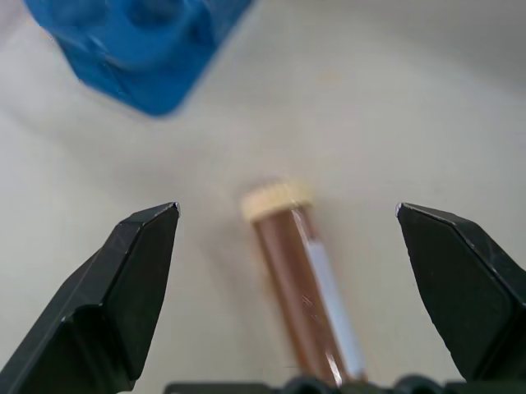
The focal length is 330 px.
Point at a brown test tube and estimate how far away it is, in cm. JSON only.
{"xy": [276, 208], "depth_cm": 16.2}
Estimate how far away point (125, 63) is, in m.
0.160
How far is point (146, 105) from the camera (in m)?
0.194
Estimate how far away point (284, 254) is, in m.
0.154
